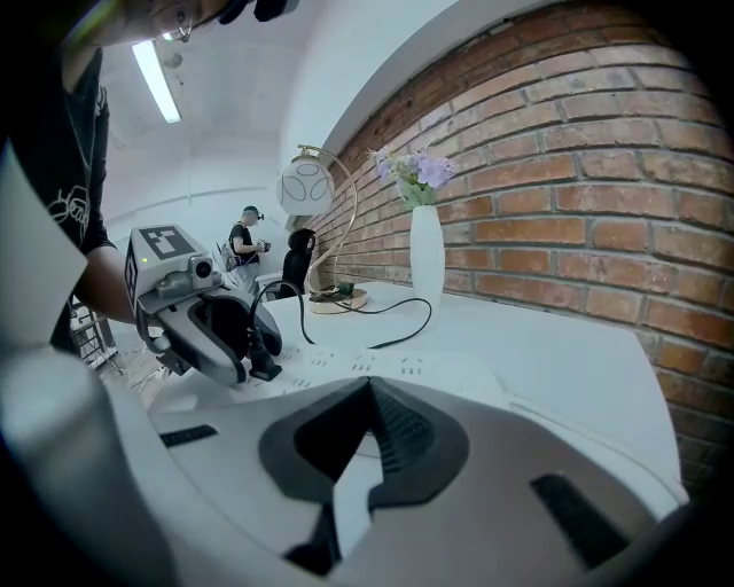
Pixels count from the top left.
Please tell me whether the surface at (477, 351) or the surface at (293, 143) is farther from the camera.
surface at (293, 143)
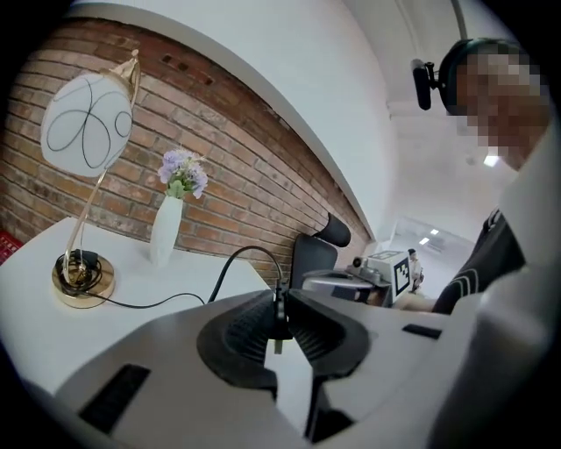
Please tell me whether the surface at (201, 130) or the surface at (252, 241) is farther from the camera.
surface at (252, 241)
